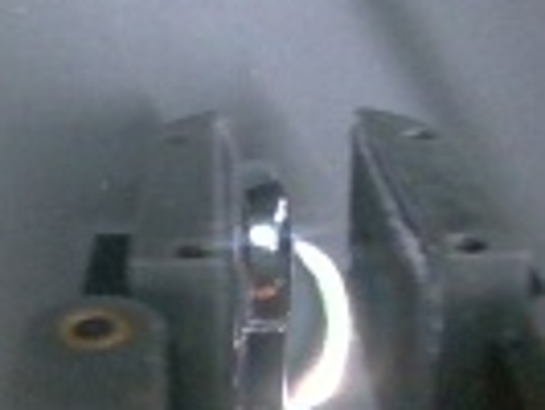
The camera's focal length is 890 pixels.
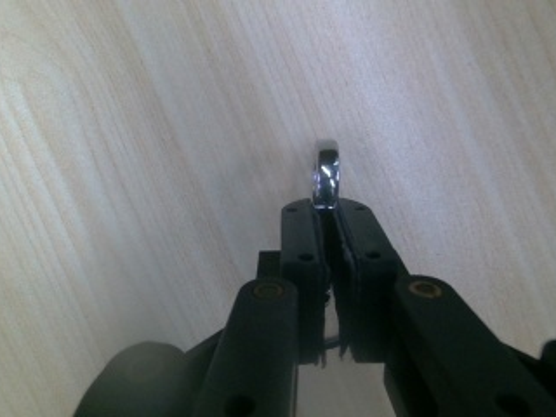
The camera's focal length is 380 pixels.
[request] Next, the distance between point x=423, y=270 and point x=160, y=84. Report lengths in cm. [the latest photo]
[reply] roughly 10.2 cm
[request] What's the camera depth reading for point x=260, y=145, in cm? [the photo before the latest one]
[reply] roughly 13.2 cm
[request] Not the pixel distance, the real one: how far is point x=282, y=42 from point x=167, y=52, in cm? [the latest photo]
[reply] roughly 3.5 cm
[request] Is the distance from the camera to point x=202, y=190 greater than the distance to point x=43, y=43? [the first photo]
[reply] no
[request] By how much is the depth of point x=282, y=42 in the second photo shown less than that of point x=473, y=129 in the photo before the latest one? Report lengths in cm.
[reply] 2.6 cm
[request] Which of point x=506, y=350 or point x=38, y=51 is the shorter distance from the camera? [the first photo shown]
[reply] point x=506, y=350
